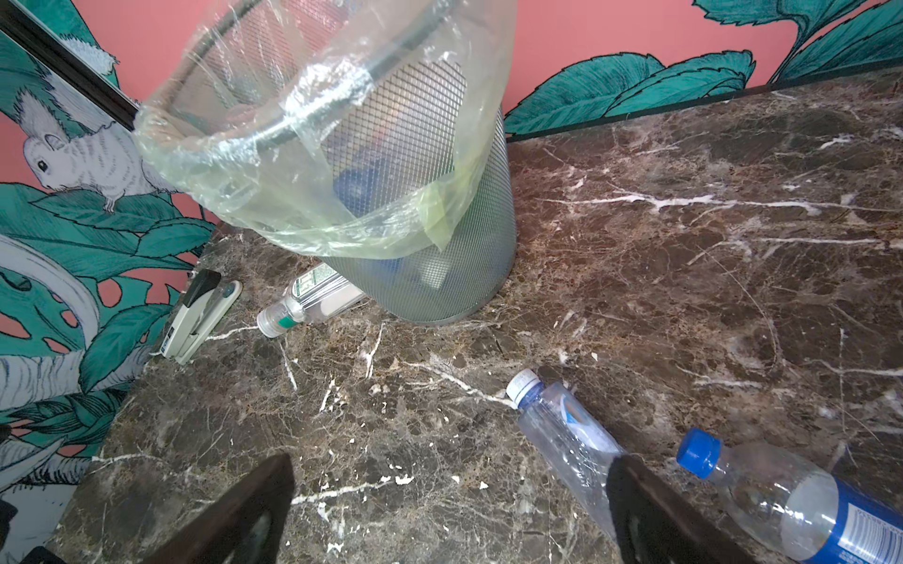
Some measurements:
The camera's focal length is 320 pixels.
Query: If the robot shifts sideways to the camera's right, does it go away from or toward the blue-capped bottle at pixel 762,489?
Result: toward
Query: Would shifting the gripper to the left, as the camera sees it, shrink its sideways misalignment with the white-capped bottle at pixel 562,430?
Result: no
Query: Is the x-value of the white-capped bottle at pixel 562,430 larger than that of the blue-capped bottle at pixel 762,489 in the image?
Result: no
